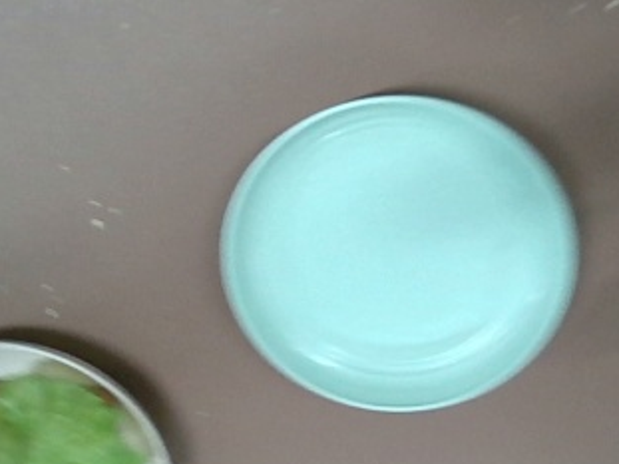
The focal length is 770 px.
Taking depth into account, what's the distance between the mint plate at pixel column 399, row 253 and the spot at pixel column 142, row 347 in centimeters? roughly 18.6 centimetres
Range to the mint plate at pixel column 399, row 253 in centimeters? roughly 46.3 centimetres
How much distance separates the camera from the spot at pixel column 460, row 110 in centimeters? roughly 40.5 centimetres
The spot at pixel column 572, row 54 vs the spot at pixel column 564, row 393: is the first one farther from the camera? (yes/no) no
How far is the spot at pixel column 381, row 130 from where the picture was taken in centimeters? roughly 43.3 centimetres
